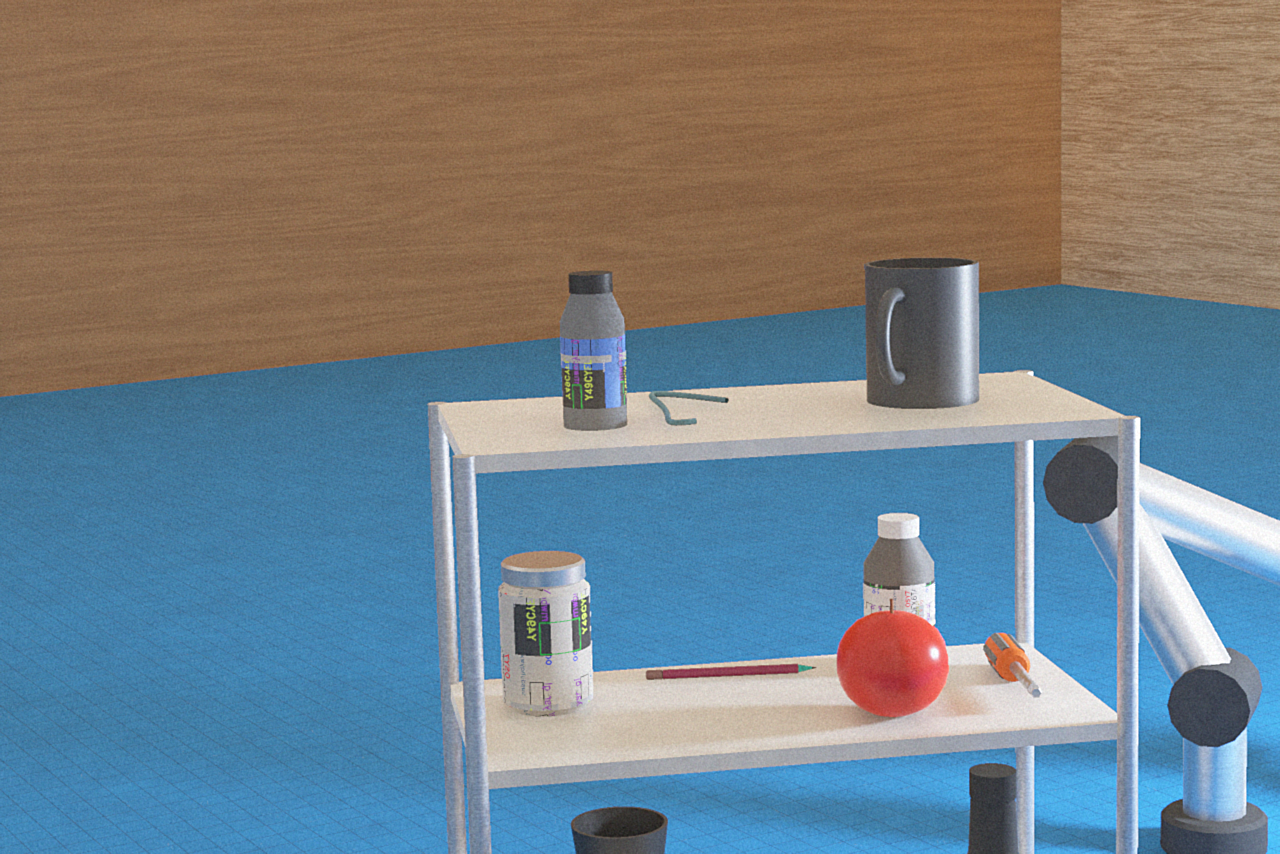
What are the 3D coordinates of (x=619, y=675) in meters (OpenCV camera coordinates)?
(-0.015, 0.187, 1.792)

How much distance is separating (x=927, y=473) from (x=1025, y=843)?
1871 millimetres

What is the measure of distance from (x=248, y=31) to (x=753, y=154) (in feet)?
4.288

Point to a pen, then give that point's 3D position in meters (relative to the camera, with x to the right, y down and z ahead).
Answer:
(726, 671), at (0.065, 0.182, 1.776)

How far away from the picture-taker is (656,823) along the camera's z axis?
6.232 feet

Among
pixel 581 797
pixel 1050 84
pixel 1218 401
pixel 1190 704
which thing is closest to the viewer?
pixel 1190 704

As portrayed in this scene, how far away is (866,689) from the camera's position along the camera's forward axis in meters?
1.638

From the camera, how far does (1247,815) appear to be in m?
2.003

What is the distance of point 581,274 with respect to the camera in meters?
1.608

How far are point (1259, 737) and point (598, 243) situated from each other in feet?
10.931

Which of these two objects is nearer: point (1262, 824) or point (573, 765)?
point (573, 765)

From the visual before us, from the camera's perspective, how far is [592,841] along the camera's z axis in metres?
1.850

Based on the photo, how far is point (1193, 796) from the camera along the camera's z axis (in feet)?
6.555

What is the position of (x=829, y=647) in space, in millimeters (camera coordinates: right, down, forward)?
(216, 251, 2712)

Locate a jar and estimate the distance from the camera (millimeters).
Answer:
[545, 633], 1675 millimeters

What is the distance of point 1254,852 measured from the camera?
1984 millimetres

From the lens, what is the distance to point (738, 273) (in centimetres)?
571.5

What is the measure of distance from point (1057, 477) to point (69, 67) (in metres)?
3.298

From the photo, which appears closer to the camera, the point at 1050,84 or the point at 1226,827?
the point at 1226,827
